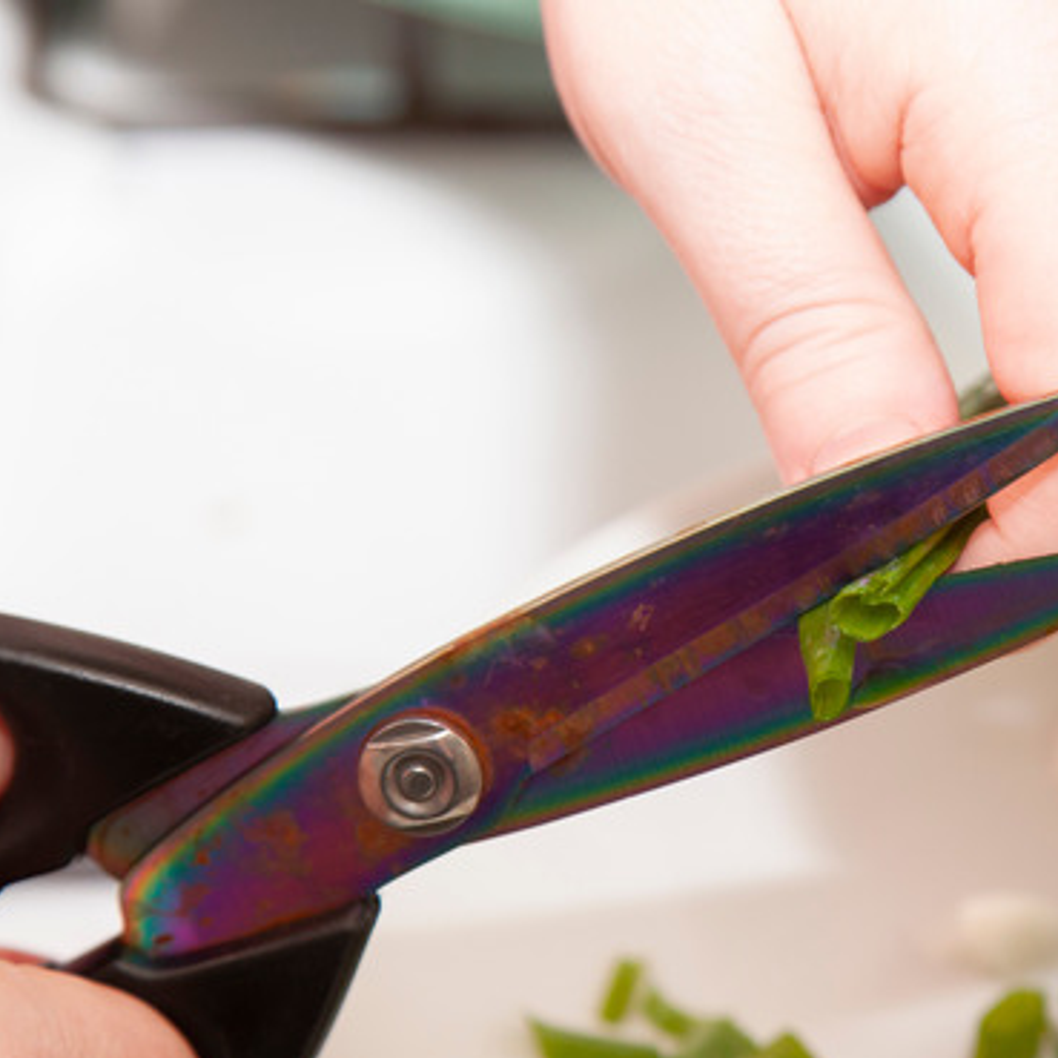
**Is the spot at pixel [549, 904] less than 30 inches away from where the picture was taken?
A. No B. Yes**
B

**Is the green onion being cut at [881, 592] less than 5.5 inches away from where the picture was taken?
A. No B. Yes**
A

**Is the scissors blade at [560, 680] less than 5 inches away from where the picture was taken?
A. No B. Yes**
A

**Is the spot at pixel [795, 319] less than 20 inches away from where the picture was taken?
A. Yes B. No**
A

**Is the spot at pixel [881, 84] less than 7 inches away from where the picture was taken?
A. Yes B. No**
B

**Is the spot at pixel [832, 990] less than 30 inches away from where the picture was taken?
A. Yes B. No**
A

